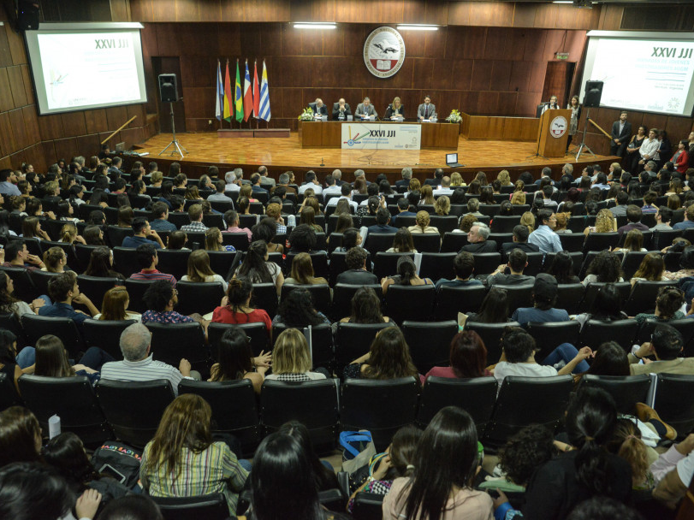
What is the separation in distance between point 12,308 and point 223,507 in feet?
9.09

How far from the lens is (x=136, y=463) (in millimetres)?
2551

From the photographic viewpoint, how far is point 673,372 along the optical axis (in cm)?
321

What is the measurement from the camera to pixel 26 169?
341 inches

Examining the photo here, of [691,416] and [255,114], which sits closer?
[691,416]

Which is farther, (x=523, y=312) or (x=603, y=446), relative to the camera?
(x=523, y=312)

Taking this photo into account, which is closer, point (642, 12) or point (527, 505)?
point (527, 505)

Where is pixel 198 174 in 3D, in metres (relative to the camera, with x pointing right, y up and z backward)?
(-3.20, 1.84, -11.01)

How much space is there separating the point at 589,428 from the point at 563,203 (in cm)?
499

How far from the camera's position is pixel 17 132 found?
31.6 ft

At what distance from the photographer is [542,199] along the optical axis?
23.6 ft

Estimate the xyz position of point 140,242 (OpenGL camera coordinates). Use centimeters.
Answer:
(-211, 18, -522)

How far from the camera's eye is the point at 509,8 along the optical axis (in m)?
12.8

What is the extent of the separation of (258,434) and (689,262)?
3959mm

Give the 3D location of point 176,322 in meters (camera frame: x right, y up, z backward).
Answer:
(-1.22, -0.45, -3.64)

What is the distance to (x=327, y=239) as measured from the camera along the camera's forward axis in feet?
19.7

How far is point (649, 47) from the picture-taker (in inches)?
457

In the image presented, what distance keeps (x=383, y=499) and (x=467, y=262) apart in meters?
2.64

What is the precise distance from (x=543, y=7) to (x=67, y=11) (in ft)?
36.0

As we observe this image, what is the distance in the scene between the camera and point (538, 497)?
1.93m

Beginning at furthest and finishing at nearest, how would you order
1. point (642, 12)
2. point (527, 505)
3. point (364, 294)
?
1. point (642, 12)
2. point (364, 294)
3. point (527, 505)

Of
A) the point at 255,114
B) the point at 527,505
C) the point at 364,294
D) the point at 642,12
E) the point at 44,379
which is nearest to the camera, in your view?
the point at 527,505

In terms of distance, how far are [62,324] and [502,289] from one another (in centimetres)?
313
